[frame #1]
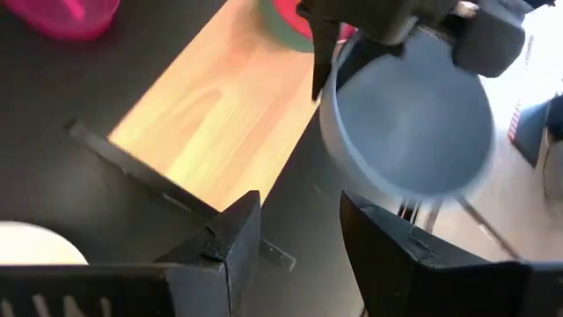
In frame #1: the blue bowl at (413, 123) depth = 27.7 centimeters
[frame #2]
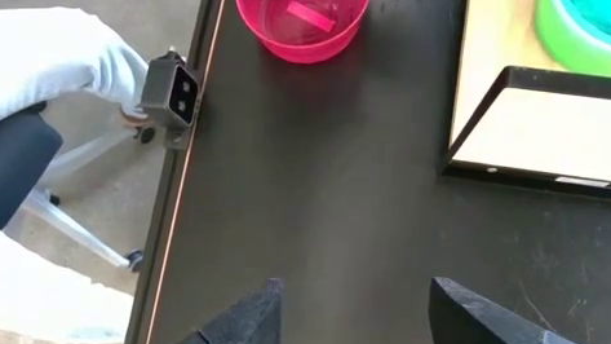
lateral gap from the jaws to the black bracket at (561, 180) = 17.5 centimeters to the right
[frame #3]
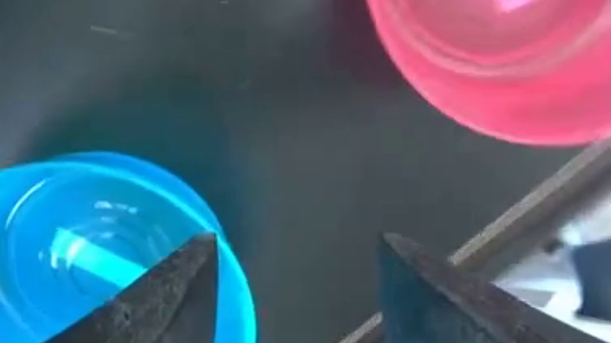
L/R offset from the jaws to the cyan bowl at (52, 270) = 9.4 centimeters to the left
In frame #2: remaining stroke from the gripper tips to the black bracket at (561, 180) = 22.9 centimeters
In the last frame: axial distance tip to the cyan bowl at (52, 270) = 9.6 centimeters
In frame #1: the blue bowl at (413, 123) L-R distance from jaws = 11.9 centimeters to the right
